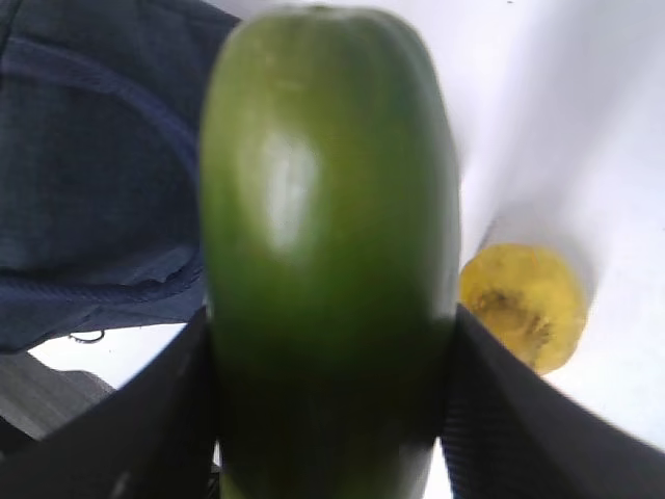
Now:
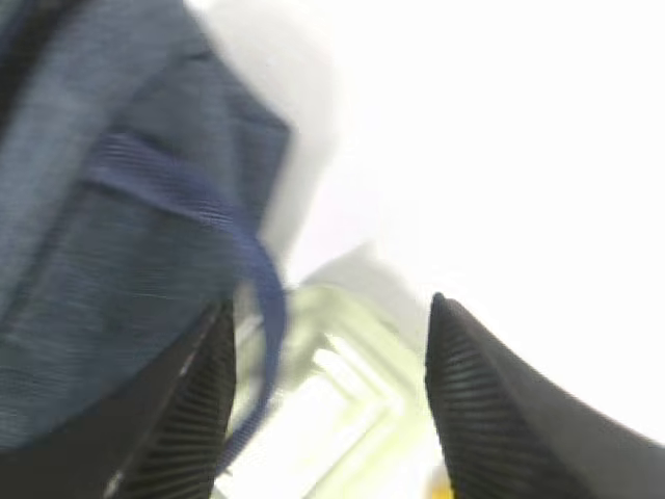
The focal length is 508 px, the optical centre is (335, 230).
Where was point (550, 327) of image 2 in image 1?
[527, 93]
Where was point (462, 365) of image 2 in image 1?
on the gripper
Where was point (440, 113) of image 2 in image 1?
out of view
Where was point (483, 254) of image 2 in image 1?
[449, 50]
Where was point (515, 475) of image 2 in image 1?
on the gripper
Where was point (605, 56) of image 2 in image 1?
out of view
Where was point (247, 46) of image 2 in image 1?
out of view
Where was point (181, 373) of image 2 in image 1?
on the gripper
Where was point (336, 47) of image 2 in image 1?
out of view
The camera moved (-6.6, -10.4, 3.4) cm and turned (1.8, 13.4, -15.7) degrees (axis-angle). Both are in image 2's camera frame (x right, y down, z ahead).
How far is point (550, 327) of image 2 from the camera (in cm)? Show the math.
Match in image 1: (527, 93)
Lens distortion: small
Corrected for the turn = (527, 93) rotated by (-1.8, -13.4, 15.7) degrees = (426, 155)
Disparity in y = 155 - 327 = -172 px
Pixels from centre = 155 - 230 = -75 px
Depth = (focal length * move down - pixels from centre * move ahead) / disparity = (508 * (-10.4) - (-75) * 3.4) / (-172) = (-5283.2 - (-255)) / (-172) = -5028.2 / (-172) = 29.2 cm
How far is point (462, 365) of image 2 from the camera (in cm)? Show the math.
Match in image 1: it moves with the camera, so can't triangulate
Depth: about 9.5 cm
